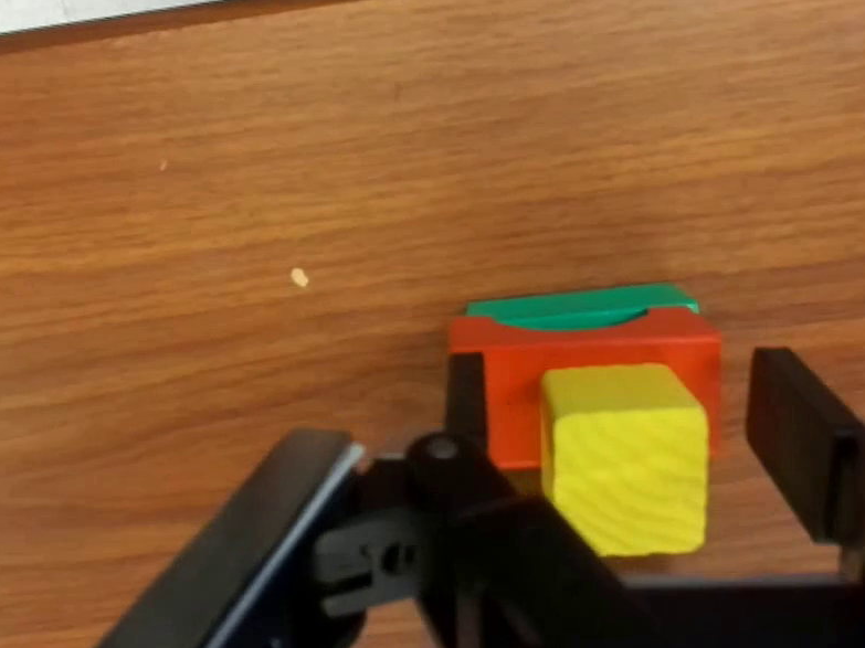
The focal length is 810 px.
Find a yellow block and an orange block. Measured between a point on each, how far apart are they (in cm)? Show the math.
Yellow block: at (621, 414), depth ≈ 15.3 cm
Orange block: at (671, 337), depth ≈ 17.8 cm
Gap in the image plane ≈ 2.0 cm
Depth gap = 17.8 − 15.3 = 2.5 cm
Distance = √(gap in the image plane² + depth gap²) = √(2.0² + 2.5²) = 3.2 cm
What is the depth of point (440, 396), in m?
0.240
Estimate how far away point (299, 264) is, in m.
0.231
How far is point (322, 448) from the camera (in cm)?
12.0
